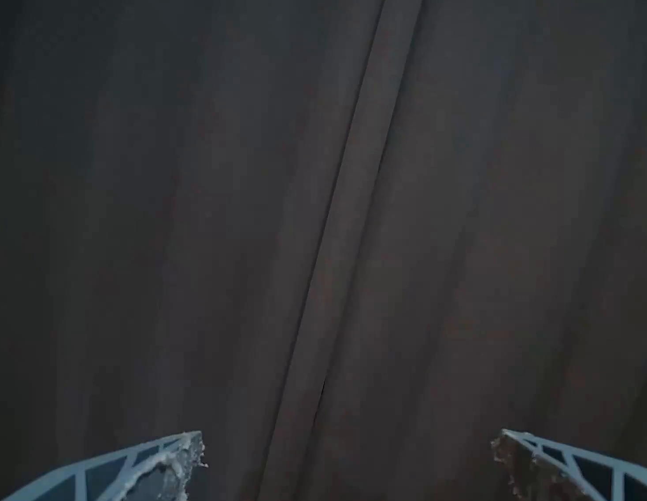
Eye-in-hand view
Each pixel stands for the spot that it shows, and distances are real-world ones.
The straight-line distance between the spot at (491, 82) and the spot at (104, 130) is 28.0 inches.
The straight-line distance between the spot at (239, 157) and the spot at (369, 445) is 24.2 inches.
The straight-line distance between the spot at (487, 108) and the spot at (256, 237) is 18.8 inches.
